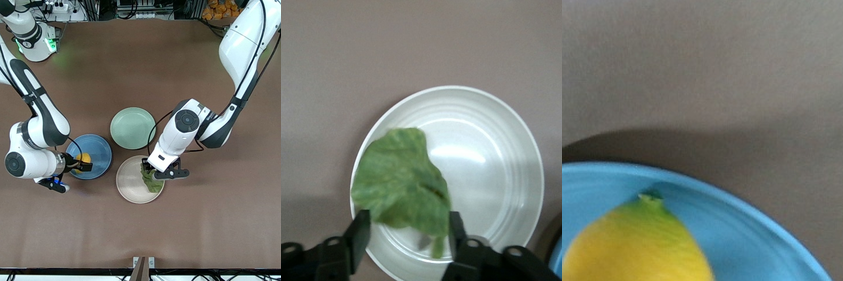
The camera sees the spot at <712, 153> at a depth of 18.5 cm.
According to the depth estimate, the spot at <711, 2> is 16.7 cm from the camera.
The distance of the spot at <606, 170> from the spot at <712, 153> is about 4.4 cm.
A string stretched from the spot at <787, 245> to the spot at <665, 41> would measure 9.4 cm.
